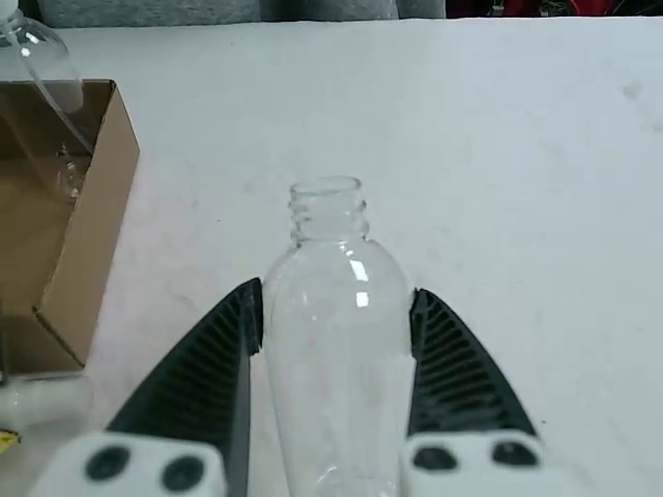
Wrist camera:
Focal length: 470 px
The spot at pixel (x=527, y=272) sits 0.284 meters from the camera.
Measured from the camera, the spot at pixel (x=645, y=112) is 0.409 meters away.
The real-world distance between the spot at pixel (x=91, y=410) and the spot at pixel (x=405, y=185) is approximately 0.230 meters.
Between the spot at pixel (x=91, y=410) and the spot at pixel (x=600, y=58), the one that lies farther from the camera is the spot at pixel (x=600, y=58).
The estimated depth of the spot at pixel (x=405, y=185) from the camera is 0.329 meters.
The range from the camera to the spot at pixel (x=436, y=27) is 0.497 meters.
The spot at pixel (x=512, y=136) lies at roughly 0.376 meters from the camera.
